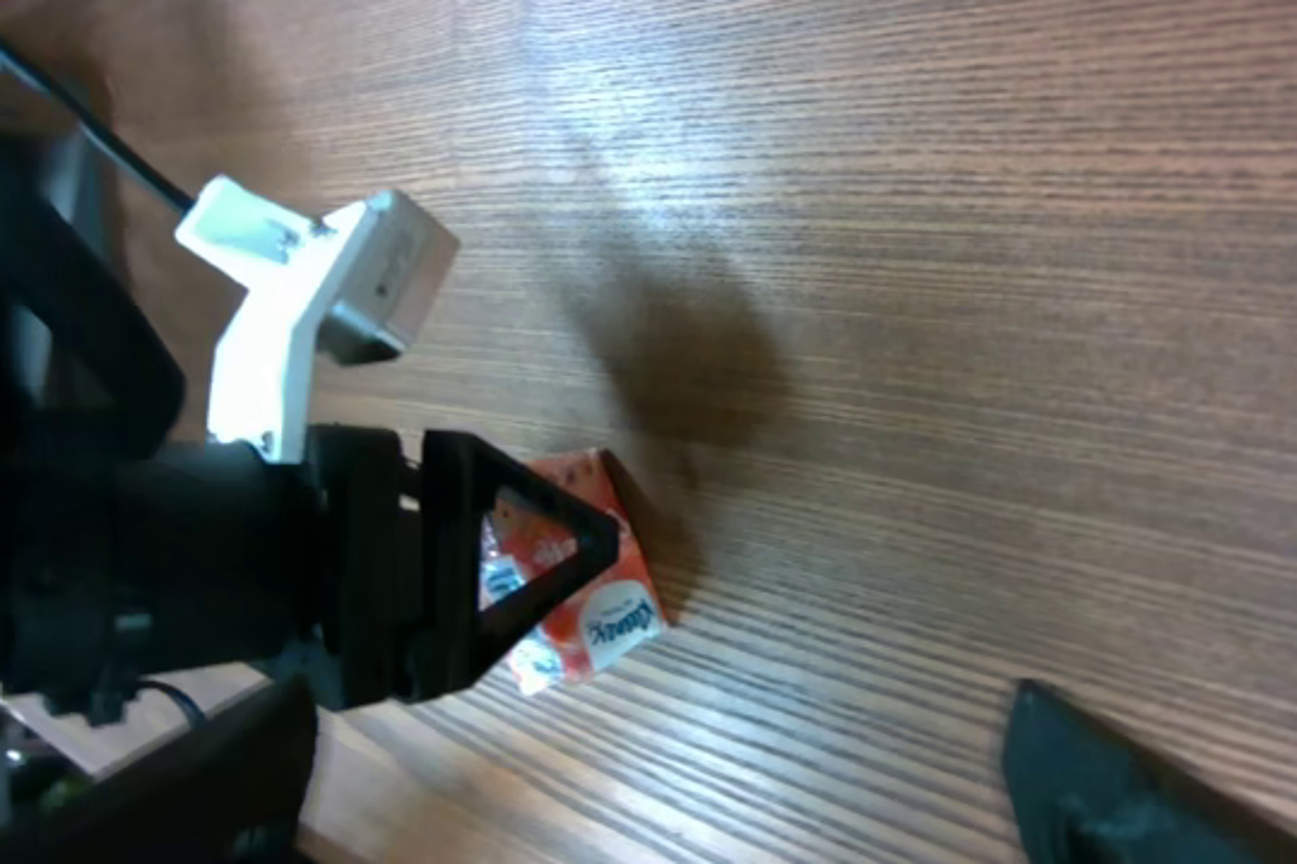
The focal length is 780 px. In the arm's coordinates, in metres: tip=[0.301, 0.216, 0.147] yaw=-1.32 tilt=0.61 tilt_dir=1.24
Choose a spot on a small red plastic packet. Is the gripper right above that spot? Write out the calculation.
Small red plastic packet: pixel (605, 619)
Going straight down, the gripper lands at: (933, 499)
Gap right in the picture ≈ -0.100 m
Gap up in the picture ≈ -0.048 m
Picture right, in the arm's axes = (cos(yaw), sin(yaw)) = (cos(-1.32), sin(-1.32)) = (0.248, -0.969)
Picture up, in the arm's axes = (-sin(yaw), cos(yaw)) = (0.969, 0.248)
Move = gap right * picture right + gap up * picture up = -0.100 * (0.248, -0.969) + (-0.048) * (0.969, 0.248) = (-0.071, 0.085) m
New position = tip + move = (0.301, 0.216) + (-0.071, 0.085) = (0.230, 0.301) m
Distance to move = sqrt((-0.071)^2 + 0.085^2) = 0.111 m
Lined up (within 0.02 m)? 0.111 >= 0.02, so no
